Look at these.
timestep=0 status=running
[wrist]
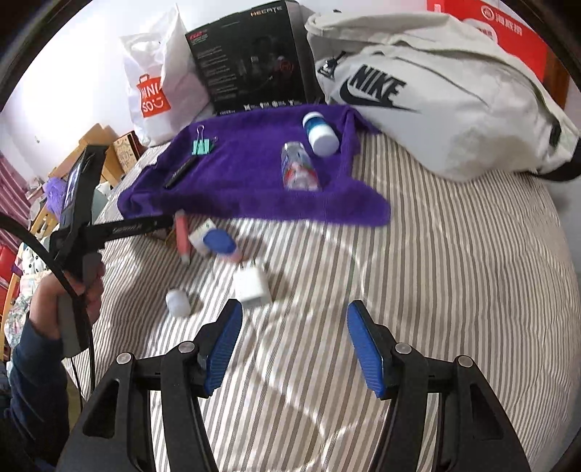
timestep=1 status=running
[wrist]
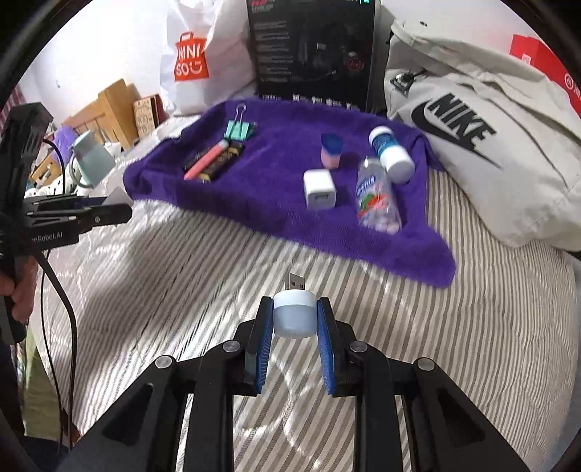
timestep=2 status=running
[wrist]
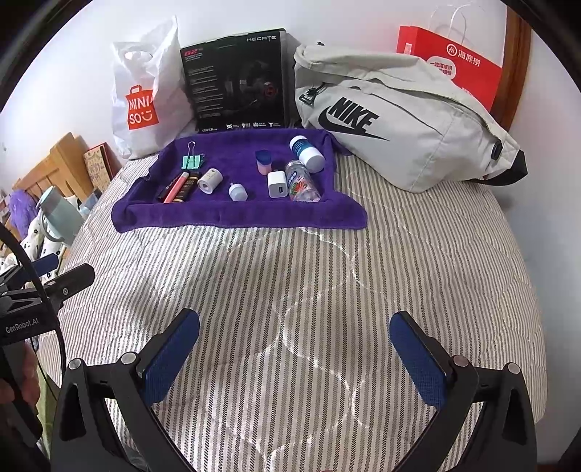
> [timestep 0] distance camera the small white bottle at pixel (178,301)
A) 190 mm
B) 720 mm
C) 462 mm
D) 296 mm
A
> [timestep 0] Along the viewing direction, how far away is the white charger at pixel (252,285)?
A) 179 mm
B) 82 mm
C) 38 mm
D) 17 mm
A
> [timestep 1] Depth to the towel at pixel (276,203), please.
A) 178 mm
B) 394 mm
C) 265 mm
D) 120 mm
A
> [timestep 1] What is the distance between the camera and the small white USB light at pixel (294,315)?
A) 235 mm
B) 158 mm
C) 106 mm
C
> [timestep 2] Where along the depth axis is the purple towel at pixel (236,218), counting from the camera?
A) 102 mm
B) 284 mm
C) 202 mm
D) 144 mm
B
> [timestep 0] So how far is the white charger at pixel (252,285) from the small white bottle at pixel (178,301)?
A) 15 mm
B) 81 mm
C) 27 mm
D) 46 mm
B
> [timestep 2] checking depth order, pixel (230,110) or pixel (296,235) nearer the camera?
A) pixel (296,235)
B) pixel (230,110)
A
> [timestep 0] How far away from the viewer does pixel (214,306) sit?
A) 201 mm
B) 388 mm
A
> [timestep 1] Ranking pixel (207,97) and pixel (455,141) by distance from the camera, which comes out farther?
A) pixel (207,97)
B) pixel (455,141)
A
